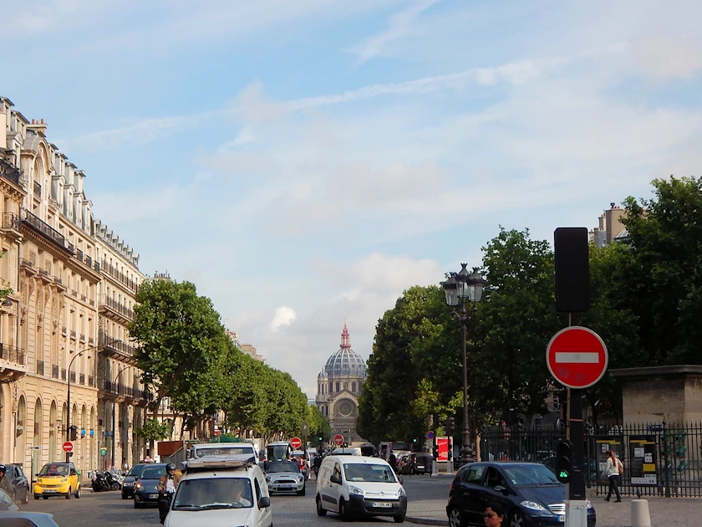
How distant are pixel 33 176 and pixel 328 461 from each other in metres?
41.2

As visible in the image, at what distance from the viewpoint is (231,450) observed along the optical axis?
3622 cm

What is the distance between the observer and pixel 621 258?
5553 centimetres

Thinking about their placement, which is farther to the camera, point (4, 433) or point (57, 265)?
point (57, 265)

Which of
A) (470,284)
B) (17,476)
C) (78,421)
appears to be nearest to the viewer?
(470,284)

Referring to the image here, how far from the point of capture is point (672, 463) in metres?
32.8

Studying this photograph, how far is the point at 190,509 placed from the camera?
1786 cm

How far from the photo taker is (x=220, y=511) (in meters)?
17.5

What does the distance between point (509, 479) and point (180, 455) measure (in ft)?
134

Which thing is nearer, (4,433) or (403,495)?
(403,495)

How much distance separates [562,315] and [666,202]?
7.64m

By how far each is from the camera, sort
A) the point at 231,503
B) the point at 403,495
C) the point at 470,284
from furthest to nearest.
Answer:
the point at 470,284
the point at 403,495
the point at 231,503

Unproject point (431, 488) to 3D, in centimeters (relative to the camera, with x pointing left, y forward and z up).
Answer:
(-372, 4947, -1035)

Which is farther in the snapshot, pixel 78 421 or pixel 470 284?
pixel 78 421

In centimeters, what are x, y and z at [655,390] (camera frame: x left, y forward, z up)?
(-963, 3390, -400)

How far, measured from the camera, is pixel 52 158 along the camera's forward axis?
73.9 metres

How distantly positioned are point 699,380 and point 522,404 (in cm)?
2372

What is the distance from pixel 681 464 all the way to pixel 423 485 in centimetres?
2199

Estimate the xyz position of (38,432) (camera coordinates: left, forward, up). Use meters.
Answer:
(18.91, 64.82, -10.23)

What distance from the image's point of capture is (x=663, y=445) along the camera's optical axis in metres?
32.3

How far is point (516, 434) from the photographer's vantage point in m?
36.8

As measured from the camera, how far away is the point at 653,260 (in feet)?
175

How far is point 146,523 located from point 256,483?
1113cm
